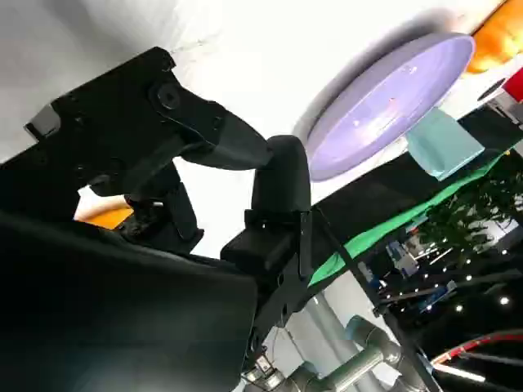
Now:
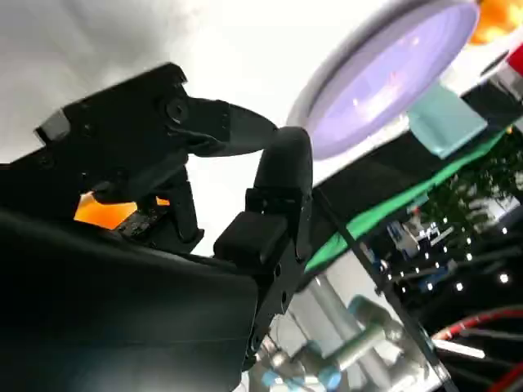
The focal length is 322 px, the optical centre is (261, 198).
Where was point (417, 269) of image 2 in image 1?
[416, 290]
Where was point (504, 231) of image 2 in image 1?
[504, 252]
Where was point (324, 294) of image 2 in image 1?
[321, 313]
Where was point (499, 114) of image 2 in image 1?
[496, 138]
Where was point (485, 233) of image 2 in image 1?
[485, 254]
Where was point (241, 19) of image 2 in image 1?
[243, 48]
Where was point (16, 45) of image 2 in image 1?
[25, 73]
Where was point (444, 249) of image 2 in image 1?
[444, 269]
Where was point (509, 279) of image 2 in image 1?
[509, 302]
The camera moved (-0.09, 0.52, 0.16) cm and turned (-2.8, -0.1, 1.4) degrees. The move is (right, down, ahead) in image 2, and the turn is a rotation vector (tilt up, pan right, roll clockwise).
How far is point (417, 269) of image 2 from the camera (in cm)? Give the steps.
Same point in image 1: (416, 290)
Lens distortion: small
Corrected for the turn = (416, 290) rotated by (2.8, 0.1, -1.4) degrees = (417, 270)
Disparity in y = 270 − 269 = 1 px, too small to triangulate
Depth ≈ 542.8 cm
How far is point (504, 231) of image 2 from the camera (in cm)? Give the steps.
Same point in image 1: (504, 252)
Lens distortion: small
Corrected for the turn = (504, 252) rotated by (2.8, 0.1, -1.4) degrees = (504, 230)
Disparity in y = 230 − 231 = -1 px, too small to triangulate
Depth ≈ 462.9 cm
